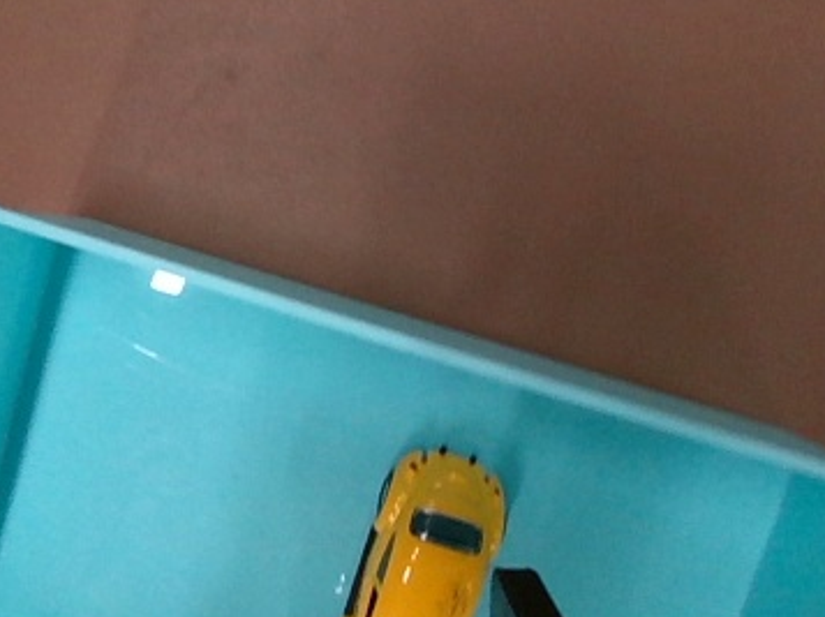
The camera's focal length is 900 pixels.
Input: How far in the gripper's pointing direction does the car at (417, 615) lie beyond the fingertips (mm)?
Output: That'd be 122 millimeters.
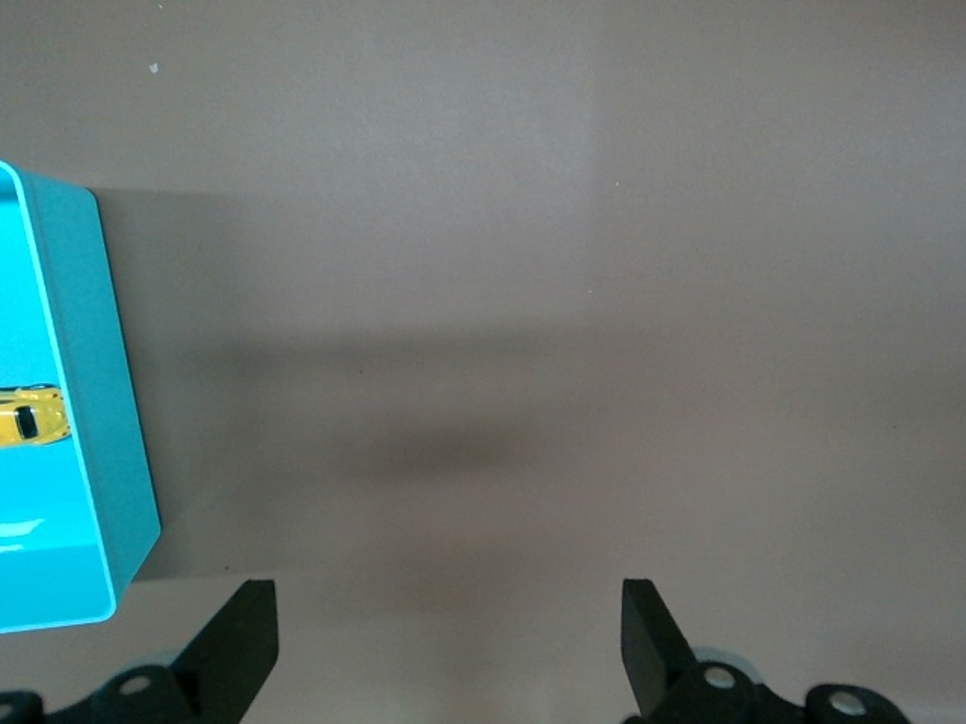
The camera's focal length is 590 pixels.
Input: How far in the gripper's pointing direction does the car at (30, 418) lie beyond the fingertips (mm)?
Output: That'd be 282 millimeters.
